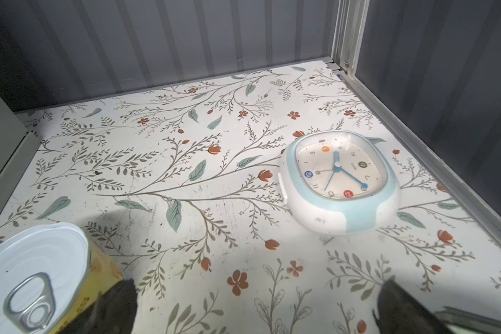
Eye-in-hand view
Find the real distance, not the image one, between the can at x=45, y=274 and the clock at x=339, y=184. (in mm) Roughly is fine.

approx. 213 mm

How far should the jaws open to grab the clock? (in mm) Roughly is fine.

approx. 95 mm

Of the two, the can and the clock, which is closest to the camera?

the can

